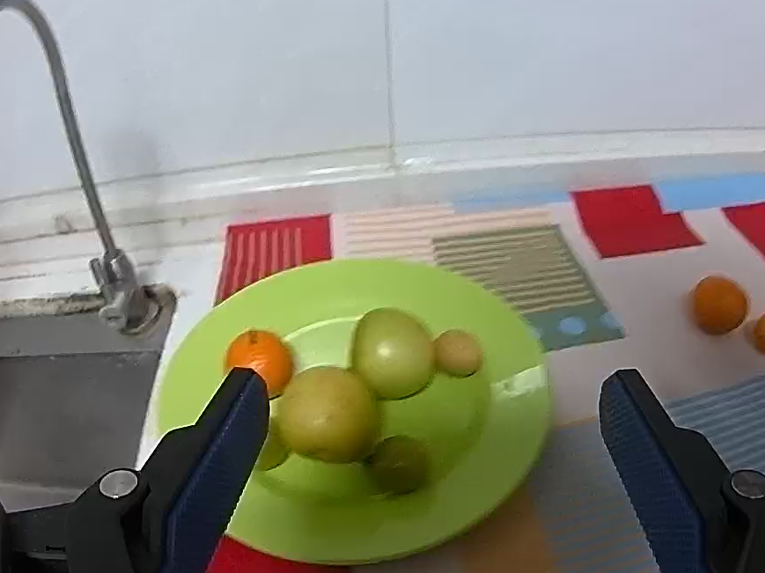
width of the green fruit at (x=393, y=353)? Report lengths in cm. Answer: about 4.3cm
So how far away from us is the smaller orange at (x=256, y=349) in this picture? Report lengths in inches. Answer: about 11.0in
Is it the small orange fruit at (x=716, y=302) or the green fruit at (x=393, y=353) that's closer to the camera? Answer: the green fruit
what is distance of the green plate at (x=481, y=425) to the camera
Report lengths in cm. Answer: about 27.0cm
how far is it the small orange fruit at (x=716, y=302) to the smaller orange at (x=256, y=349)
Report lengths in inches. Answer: about 11.3in
